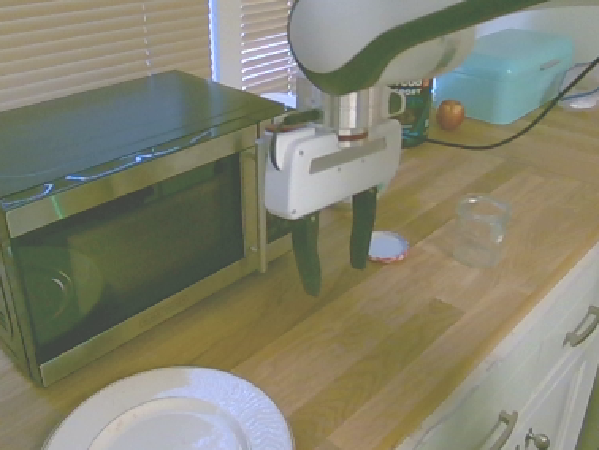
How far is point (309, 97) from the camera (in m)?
0.617
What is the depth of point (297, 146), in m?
0.583
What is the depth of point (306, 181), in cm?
60.0
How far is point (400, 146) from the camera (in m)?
0.714
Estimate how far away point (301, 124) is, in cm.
60.3
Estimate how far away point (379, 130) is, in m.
0.667
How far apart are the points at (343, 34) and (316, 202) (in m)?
0.199
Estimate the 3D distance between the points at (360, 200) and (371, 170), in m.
0.041
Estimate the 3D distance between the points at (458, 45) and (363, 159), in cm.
17.3
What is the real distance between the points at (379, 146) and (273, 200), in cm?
15.9
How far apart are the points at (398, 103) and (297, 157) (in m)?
0.155
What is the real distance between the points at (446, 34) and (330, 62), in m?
0.088
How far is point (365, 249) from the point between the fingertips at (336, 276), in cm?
4.6
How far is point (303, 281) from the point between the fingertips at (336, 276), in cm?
5.1
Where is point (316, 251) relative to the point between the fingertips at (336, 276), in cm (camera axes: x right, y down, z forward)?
-2.7, -3.5, -5.6
